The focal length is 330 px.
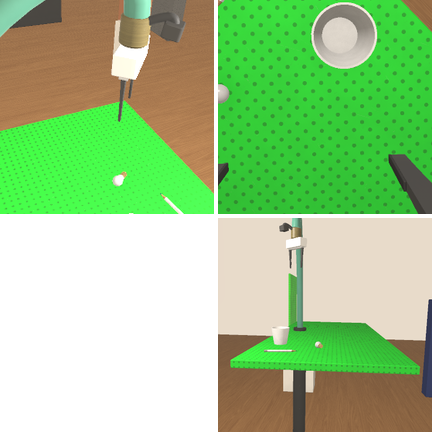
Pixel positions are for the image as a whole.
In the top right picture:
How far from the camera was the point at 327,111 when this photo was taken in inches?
20.76

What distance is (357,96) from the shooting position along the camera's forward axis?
523 millimetres

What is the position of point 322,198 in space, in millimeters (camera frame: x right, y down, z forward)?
(-4, 148, 559)

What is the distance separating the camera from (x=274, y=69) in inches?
20.08

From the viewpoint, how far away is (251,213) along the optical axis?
1.838ft

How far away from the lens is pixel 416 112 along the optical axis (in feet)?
1.747

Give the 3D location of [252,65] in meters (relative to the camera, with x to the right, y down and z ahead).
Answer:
(-0.111, -0.064, 0.507)

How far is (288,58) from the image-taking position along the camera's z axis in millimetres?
507

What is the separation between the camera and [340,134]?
21.11 inches

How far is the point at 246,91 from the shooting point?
20.31 inches

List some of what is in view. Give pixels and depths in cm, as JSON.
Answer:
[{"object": "cup", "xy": [344, 35], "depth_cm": 49.8}]
